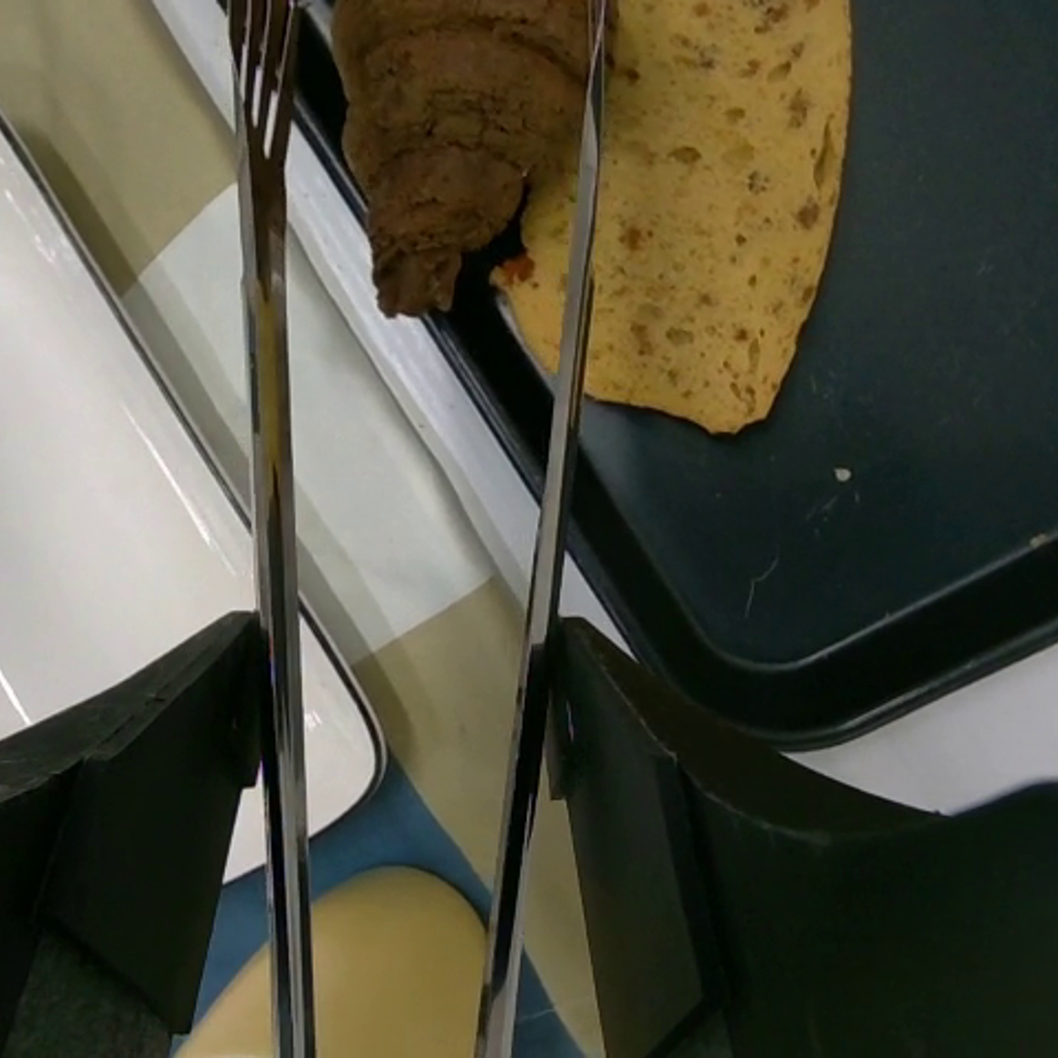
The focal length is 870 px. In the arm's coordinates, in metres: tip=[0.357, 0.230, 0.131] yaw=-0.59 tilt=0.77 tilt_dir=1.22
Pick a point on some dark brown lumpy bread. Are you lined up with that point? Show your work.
Dark brown lumpy bread: pixel (466, 89)
Going straight down, the gripper lands at: (505, 540)
Gap right in the image ≈ 0.001 m
Gap up in the image ≈ 0.107 m
Image right, in the arm's axes = (cos(yaw), sin(yaw)) = (cos(-0.59), sin(-0.59)) = (0.831, -0.556)
Image up, in the arm's axes = (-sin(yaw), cos(yaw)) = (0.556, 0.831)
Move = gap right × image right + gap up × image up = 0.001 × (0.831, -0.556) + 0.107 × (0.556, 0.831) = (0.060, 0.088) m
Goal = tip + move = (0.357, 0.230) + (0.060, 0.088) = (0.417, 0.318) m
Length of the move = √(0.060² + 0.088²) = 0.107 m
Lined up (within 0.02 m)? 0.107 ≥ 0.02, so no
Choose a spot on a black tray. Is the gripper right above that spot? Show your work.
Black tray: pixel (807, 600)
Going straight down, the gripper lands at: (505, 540)
Gap right in the image ≈ 0.086 m
Gap up in the image ≈ -0.015 m
Image right, in the arm's axes = (cos(yaw), sin(yaw)) = (cos(-0.59), sin(-0.59)) = (0.831, -0.556)
Image up, in the arm's axes = (-sin(yaw), cos(yaw)) = (0.556, 0.831)
Move = gap right × image right + gap up × image up = 0.086 × (0.831, -0.556) + (-0.015) × (0.556, 0.831) = (0.063, -0.060) m
Goal = tip + move = (0.357, 0.230) + (0.063, -0.060) = (0.420, 0.170) m
Length of the move = √(0.063² + (-0.060)²) = 0.087 m
Lined up (within 0.02 m)? 0.087 ≥ 0.02, so no
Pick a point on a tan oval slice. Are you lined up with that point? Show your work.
Tan oval slice: pixel (730, 89)
Going straight down, the gripper lands at: (505, 540)
Gap right in the image ≈ 0.058 m
Gap up in the image ≈ 0.115 m
Image right, in the arm's axes = (cos(yaw), sin(yaw)) = (cos(-0.59), sin(-0.59)) = (0.831, -0.556)
Image up, in the arm's axes = (-sin(yaw), cos(yaw)) = (0.556, 0.831)
Move = gap right × image right + gap up × image up = 0.058 × (0.831, -0.556) + 0.115 × (0.556, 0.831) = (0.112, 0.063) m
Goal = tip + move = (0.357, 0.230) + (0.112, 0.063) = (0.469, 0.293) m
Length of the move = √(0.112² + 0.063²) = 0.129 m
Lined up (within 0.02 m)? 0.129 ≥ 0.02, so no
